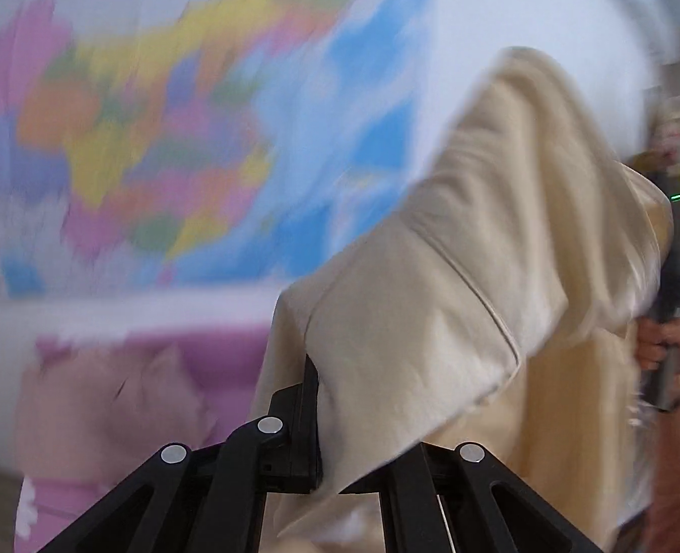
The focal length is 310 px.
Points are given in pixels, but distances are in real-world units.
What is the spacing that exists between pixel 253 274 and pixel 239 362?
17.0 centimetres

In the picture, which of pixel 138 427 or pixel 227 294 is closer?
pixel 138 427

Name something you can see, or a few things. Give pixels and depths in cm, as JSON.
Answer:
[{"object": "cream garment", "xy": [445, 314], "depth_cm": 8.2}]

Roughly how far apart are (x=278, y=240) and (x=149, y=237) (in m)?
0.208

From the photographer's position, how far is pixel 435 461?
68 mm

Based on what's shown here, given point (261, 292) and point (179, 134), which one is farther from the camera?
point (261, 292)

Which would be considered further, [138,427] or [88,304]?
[88,304]

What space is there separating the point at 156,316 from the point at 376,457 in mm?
516

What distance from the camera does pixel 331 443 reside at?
7.2 centimetres

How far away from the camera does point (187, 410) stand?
14.69 inches

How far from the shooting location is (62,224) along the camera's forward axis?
33.1 cm

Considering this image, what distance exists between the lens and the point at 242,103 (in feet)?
1.214

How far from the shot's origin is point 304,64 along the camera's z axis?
373 millimetres

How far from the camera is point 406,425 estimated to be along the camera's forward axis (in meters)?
0.069

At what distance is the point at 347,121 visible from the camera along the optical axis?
43.9cm

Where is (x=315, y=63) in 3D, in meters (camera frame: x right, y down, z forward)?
(-0.031, -0.312, 0.377)

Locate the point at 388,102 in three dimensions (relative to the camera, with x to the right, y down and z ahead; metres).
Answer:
(0.082, -0.283, 0.445)
